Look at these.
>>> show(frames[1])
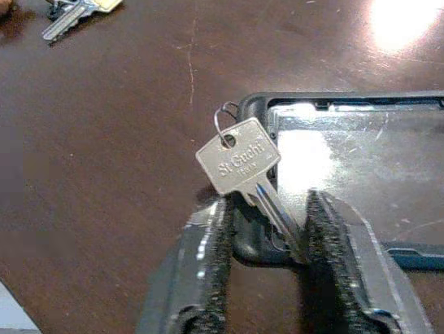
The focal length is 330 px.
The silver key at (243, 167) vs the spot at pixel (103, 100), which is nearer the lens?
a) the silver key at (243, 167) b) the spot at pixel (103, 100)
a) the silver key at (243, 167)
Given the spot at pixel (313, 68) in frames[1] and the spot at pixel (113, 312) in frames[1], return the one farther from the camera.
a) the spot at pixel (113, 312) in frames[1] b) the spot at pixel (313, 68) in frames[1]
b) the spot at pixel (313, 68) in frames[1]
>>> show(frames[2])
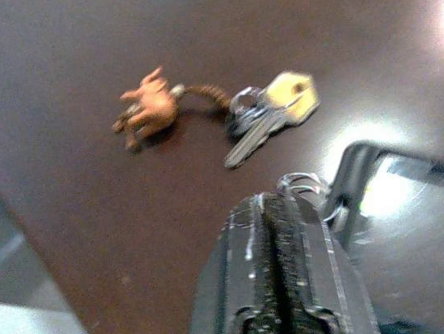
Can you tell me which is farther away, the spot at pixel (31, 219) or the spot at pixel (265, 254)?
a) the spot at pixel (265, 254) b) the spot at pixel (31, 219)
b) the spot at pixel (31, 219)
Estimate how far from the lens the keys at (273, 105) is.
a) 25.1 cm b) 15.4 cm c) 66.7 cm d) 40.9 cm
b) 15.4 cm
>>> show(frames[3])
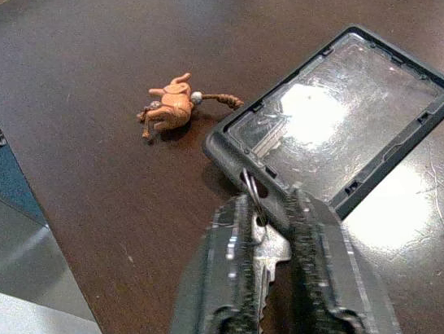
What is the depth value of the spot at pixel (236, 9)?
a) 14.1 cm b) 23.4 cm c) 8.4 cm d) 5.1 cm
b) 23.4 cm
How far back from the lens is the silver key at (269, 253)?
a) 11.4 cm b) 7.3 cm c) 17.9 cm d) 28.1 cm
a) 11.4 cm
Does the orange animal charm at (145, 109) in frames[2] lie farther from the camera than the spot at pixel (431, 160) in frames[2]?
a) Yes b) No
a) Yes
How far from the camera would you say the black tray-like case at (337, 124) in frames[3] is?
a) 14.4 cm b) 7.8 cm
a) 14.4 cm
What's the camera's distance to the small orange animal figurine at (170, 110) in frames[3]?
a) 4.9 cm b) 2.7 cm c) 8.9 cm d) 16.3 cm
d) 16.3 cm
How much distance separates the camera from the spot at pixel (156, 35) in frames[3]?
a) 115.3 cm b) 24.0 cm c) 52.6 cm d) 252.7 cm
b) 24.0 cm
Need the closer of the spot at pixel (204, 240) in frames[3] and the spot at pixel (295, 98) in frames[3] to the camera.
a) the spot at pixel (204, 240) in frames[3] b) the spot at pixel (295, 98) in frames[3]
a) the spot at pixel (204, 240) in frames[3]
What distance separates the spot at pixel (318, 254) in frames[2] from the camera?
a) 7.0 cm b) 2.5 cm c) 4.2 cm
a) 7.0 cm
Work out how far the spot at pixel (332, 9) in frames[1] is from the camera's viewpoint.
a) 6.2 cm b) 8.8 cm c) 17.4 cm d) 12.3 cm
c) 17.4 cm
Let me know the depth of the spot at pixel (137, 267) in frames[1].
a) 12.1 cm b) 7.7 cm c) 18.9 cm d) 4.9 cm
a) 12.1 cm
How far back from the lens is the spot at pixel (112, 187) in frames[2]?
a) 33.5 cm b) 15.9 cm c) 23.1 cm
b) 15.9 cm
